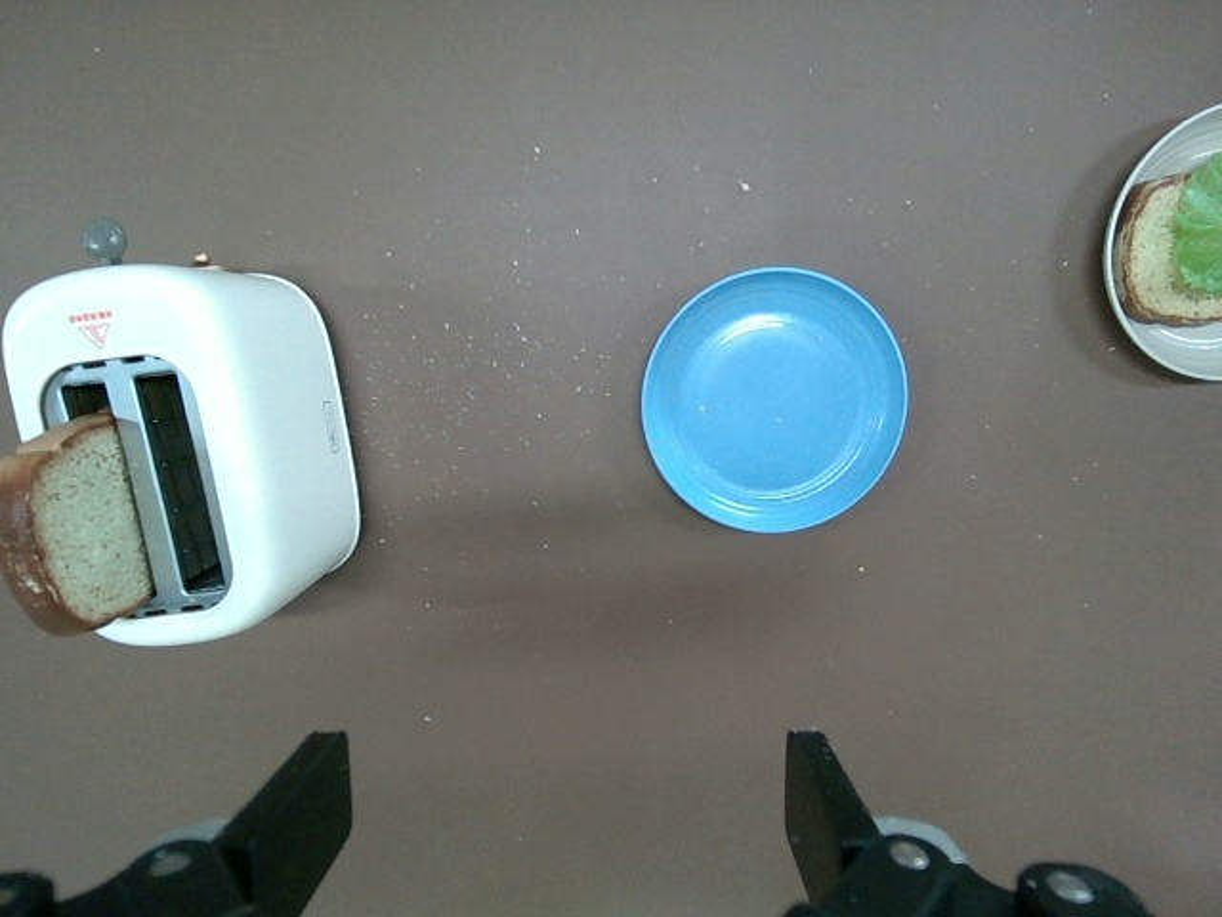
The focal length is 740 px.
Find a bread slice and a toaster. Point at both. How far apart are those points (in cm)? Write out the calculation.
Bread slice: pixel (73, 558), depth ~ 37.3 cm
Toaster: pixel (210, 362), depth ~ 40.9 cm
Difference in the image plane ~ 11.6 cm
Depth difference = 40.9 - 37.3 = 3.6 cm
Straight-line distance = sqrt(difference in the image plane**2 + depth difference**2) = sqrt(11.6**2 + 3.6**2) = 12.1 cm
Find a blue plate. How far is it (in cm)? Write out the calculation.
Position in the image: (774, 400)
Edge pixels: (774, 268), (774, 532)
Size in the image = 532 - 268 = 264 px
Physical size ~ 19.7 cm
Distance = focal length * physical size / size in the image = 740 * 19.7 / 264 = 55.2 cm
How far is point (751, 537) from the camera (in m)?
0.594
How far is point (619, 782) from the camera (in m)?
0.631
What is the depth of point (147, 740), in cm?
62.2
